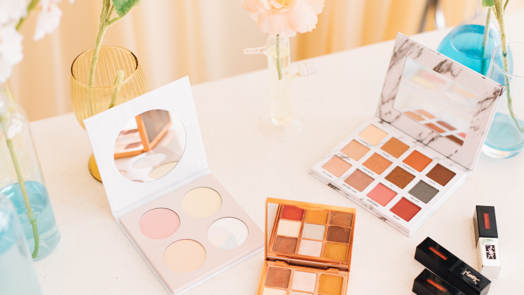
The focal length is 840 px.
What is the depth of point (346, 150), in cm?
106.1
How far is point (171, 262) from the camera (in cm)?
93.8
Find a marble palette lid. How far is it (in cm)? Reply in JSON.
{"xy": [438, 101], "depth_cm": 106.0}
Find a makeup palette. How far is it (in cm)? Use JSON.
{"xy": [174, 197], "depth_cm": 99.7}
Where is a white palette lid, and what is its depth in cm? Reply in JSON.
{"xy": [112, 127], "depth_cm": 92.7}
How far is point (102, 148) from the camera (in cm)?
93.2
